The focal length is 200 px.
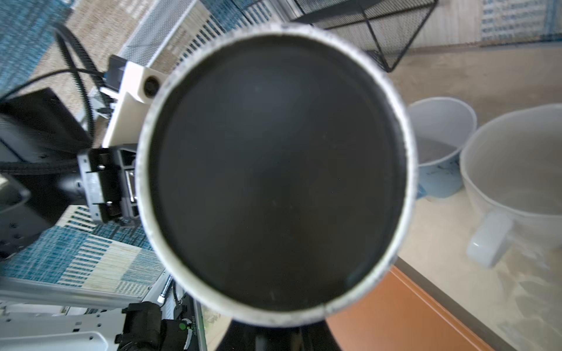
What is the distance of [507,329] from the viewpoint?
0.179 meters

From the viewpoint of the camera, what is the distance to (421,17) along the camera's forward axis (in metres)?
0.317

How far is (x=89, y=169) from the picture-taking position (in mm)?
169

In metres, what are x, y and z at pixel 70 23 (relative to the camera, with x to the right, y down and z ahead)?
(-0.437, -0.297, 0.417)

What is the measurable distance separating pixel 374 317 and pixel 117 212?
0.308 m

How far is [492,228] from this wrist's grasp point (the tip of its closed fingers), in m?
0.164

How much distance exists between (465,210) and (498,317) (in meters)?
0.101

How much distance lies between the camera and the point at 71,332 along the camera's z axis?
31.9 centimetres

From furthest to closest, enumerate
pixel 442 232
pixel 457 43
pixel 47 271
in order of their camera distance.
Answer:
pixel 47 271 → pixel 457 43 → pixel 442 232

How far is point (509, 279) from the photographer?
19.2 centimetres

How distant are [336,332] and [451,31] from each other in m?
0.494

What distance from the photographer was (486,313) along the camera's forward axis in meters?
0.192

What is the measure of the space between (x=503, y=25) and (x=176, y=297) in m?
0.840

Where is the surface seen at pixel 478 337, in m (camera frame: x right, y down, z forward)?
(0.189, 0.145, 0.186)

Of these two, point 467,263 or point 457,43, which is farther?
point 457,43

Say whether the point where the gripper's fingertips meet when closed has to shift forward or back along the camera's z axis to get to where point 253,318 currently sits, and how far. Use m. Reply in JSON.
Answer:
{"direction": "back", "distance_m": 0.043}

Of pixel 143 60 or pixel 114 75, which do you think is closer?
pixel 114 75

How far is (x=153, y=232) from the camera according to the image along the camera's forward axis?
51mm

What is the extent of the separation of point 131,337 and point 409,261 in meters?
0.474

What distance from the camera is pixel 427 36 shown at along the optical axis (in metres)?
0.379

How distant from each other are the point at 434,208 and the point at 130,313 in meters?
0.545

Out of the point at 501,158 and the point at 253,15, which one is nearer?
the point at 501,158

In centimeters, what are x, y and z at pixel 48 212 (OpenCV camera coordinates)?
(-25.3, 4.1, 21.7)

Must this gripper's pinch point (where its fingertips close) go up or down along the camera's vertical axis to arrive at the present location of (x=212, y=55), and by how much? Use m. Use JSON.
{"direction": "up", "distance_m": 0.080}

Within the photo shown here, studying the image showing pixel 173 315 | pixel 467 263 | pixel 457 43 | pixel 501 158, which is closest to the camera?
pixel 501 158

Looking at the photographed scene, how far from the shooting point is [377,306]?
0.812 feet

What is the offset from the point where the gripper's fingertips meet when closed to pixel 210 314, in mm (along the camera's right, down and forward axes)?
(-151, 250, 351)
